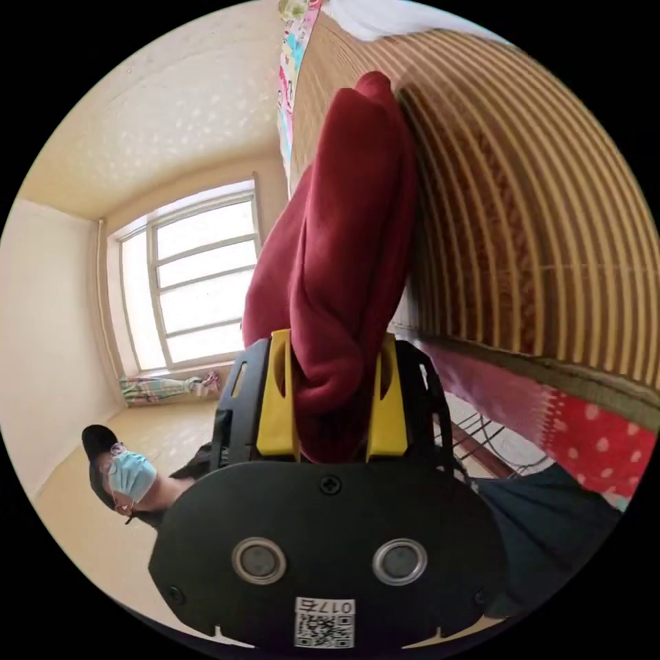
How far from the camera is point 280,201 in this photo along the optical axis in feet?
4.500

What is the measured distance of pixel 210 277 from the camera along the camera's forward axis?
1.605 m

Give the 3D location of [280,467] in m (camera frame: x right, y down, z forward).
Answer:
(-0.014, 0.038, 0.048)

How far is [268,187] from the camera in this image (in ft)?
4.292

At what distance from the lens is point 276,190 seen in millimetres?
1330

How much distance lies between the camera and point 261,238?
147.1 centimetres

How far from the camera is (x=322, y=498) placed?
4.1 cm

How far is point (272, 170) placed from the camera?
4.111ft

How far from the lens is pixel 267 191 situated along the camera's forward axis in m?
1.323

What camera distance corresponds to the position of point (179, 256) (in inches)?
58.48
